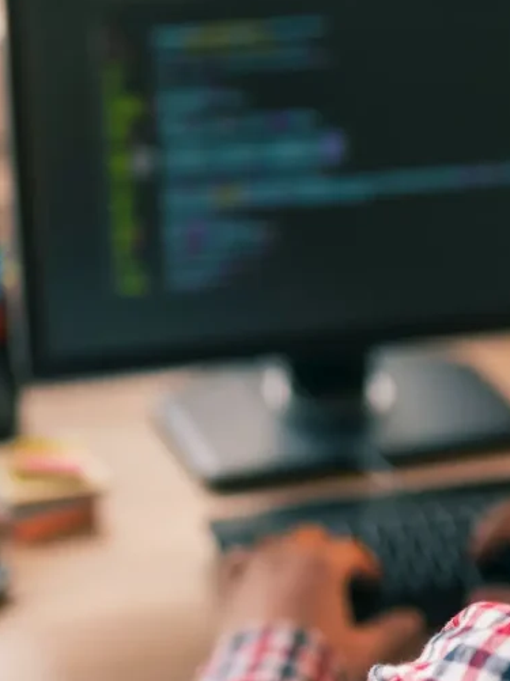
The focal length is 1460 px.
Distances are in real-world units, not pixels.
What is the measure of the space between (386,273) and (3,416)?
36 centimetres

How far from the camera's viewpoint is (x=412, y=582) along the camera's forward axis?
1.12 m

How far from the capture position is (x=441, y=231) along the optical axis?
1.29 m

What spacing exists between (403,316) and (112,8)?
1.23 feet

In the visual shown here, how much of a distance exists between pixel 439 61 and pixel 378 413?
1.08ft

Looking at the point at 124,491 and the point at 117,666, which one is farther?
the point at 124,491

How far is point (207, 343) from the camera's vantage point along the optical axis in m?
1.26

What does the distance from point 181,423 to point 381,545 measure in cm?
26

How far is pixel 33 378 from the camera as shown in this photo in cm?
123

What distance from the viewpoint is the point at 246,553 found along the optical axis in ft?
3.58

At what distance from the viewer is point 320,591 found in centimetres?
103

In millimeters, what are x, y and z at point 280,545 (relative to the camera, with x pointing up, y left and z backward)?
(-152, -19, -1088)

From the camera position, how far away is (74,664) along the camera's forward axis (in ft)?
3.42

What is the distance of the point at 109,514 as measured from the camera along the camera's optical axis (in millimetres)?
1215

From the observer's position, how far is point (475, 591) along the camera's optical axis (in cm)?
111

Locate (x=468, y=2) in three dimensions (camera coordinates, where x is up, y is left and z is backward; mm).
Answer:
(286, -180, -1234)

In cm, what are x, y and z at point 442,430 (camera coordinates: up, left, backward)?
(-8, -17, -133)

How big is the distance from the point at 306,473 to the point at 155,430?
155 millimetres

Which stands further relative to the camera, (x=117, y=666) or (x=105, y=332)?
(x=105, y=332)

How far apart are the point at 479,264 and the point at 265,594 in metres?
0.42
